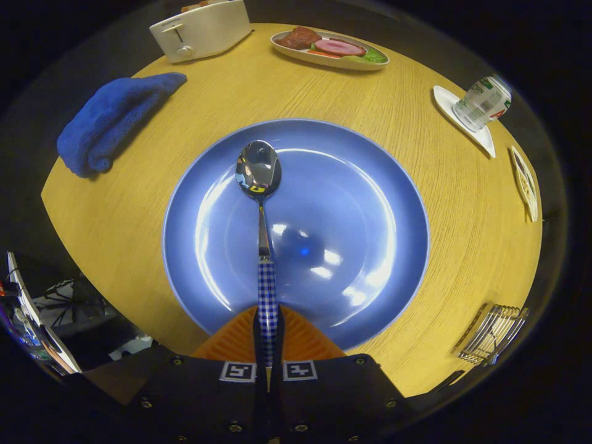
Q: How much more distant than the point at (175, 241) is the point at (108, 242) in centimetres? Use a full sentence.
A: The camera's distance to the point at (108, 242) is greater than its distance to the point at (175, 241) by 2.2 cm.
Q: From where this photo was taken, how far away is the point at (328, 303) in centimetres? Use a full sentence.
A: Relative to the camera, the point at (328, 303) sits at a depth of 15.0 cm.
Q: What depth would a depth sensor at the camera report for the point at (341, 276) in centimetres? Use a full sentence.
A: Seen from the camera, the point at (341, 276) lies at a depth of 15.5 cm.
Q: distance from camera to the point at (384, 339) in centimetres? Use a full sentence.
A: The point at (384, 339) appears at a camera distance of 14.9 cm.
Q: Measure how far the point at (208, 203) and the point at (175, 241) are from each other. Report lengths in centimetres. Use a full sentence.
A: The point at (208, 203) and the point at (175, 241) sit about 4.4 cm from each other.
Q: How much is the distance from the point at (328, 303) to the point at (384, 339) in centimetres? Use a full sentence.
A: The estimated distance from the point at (384, 339) to the point at (328, 303) is 8.0 cm.
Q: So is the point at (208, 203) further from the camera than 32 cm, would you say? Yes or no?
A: no
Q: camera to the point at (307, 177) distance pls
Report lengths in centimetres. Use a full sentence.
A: The point at (307, 177) has a depth from the camera of 16.6 cm.
